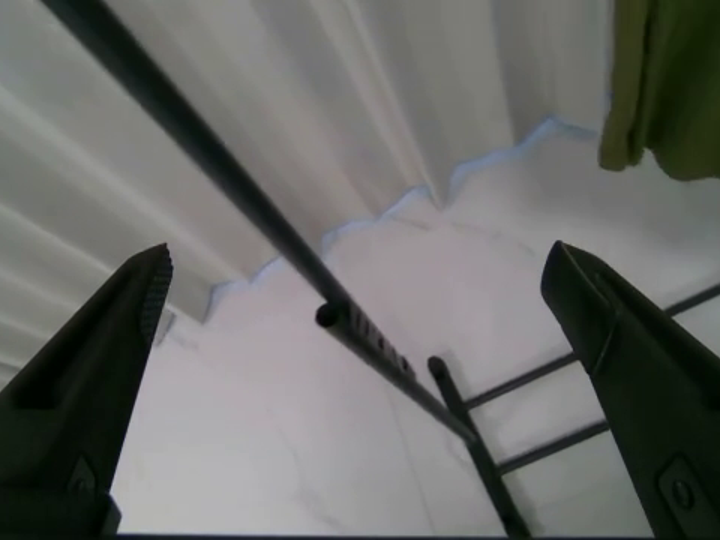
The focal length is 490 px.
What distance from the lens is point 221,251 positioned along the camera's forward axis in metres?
1.32

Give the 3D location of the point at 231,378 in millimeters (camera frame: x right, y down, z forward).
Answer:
(-356, 300, 1313)

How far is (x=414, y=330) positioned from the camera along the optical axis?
1196 mm

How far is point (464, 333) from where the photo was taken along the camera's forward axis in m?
1.15

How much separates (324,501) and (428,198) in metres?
0.81

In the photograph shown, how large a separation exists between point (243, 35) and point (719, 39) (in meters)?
0.70

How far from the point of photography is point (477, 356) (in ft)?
3.66

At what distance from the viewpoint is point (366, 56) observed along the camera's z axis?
0.96 meters

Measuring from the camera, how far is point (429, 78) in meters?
1.09

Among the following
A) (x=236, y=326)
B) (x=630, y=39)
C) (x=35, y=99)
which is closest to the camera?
(x=630, y=39)

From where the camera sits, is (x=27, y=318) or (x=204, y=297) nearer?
(x=27, y=318)

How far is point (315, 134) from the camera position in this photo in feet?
3.64

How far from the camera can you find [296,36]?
90.9 centimetres

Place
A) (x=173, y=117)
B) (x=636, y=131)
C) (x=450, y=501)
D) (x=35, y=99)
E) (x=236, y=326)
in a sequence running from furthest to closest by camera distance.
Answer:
(x=236, y=326), (x=450, y=501), (x=35, y=99), (x=636, y=131), (x=173, y=117)

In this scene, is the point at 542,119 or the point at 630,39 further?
the point at 542,119

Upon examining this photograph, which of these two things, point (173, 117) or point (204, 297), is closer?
point (173, 117)

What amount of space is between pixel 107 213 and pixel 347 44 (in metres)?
0.67

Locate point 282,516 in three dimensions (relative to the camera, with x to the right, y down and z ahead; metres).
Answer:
(-0.179, 0.563, 1.091)

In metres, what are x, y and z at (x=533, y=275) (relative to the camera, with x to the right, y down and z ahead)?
(0.390, 0.012, 1.149)

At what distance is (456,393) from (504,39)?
2.479 feet

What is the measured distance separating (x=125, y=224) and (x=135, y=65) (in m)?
1.07

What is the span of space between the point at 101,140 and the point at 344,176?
0.57m

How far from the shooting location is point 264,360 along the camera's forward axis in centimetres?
130.2
